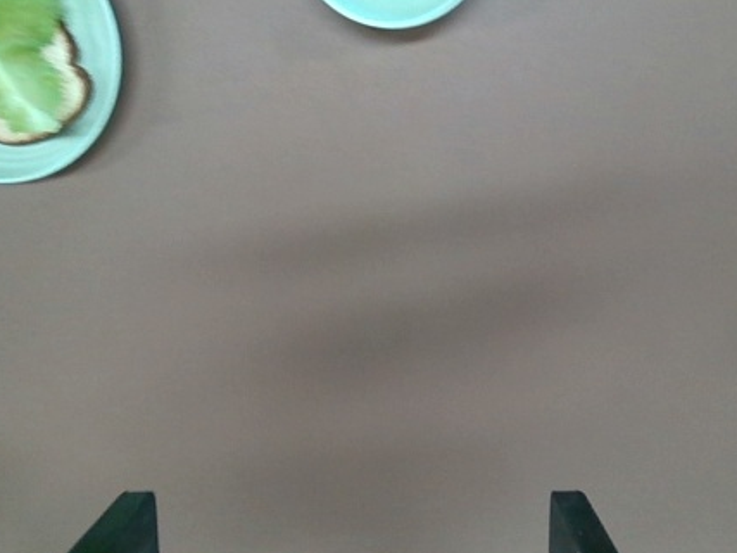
The estimated depth of pixel [491, 327] from the camera is 56.1 centimeters.
The estimated depth of pixel [54, 486] from the camera is 62.2 centimeters.
The estimated depth of pixel [207, 37] from the camera is 51.0 centimeters.
The estimated depth of pixel [226, 337] from the camera is 57.5 centimeters.
The estimated depth of pixel [711, 52] from the camera is 49.3 centimeters.
The estimated depth of pixel [270, 166] from the camera is 53.4 centimeters.
The depth of pixel [142, 543] is 14.8 centimeters.
